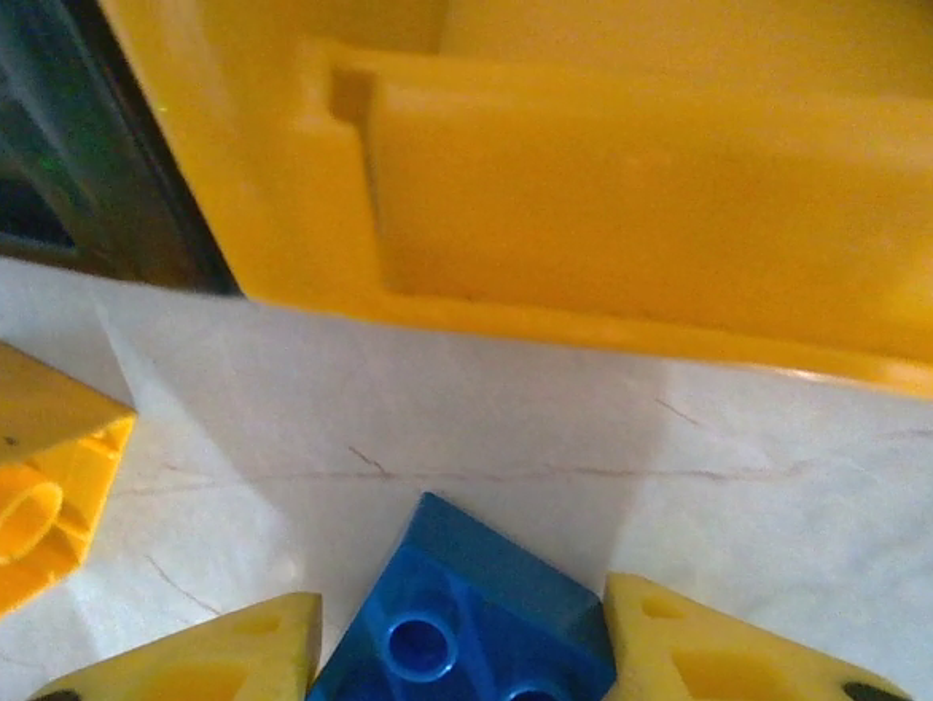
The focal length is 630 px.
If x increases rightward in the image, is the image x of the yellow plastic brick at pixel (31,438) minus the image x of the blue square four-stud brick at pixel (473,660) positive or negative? negative
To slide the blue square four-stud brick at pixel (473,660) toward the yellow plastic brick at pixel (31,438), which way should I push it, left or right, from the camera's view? left
